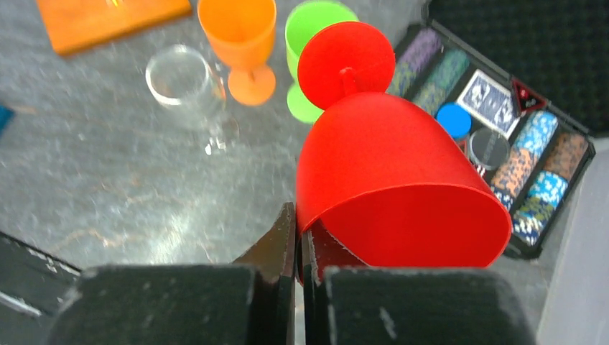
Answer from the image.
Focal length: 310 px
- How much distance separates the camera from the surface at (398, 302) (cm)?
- 3.1 cm
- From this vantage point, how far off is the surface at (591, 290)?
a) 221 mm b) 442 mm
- b
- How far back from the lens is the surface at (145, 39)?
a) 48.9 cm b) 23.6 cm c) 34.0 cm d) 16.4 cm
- a
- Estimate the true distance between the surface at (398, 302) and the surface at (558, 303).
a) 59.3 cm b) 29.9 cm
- a
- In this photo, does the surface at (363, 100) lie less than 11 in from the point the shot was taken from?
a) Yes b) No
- a
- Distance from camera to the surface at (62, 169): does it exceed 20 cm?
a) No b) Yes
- b
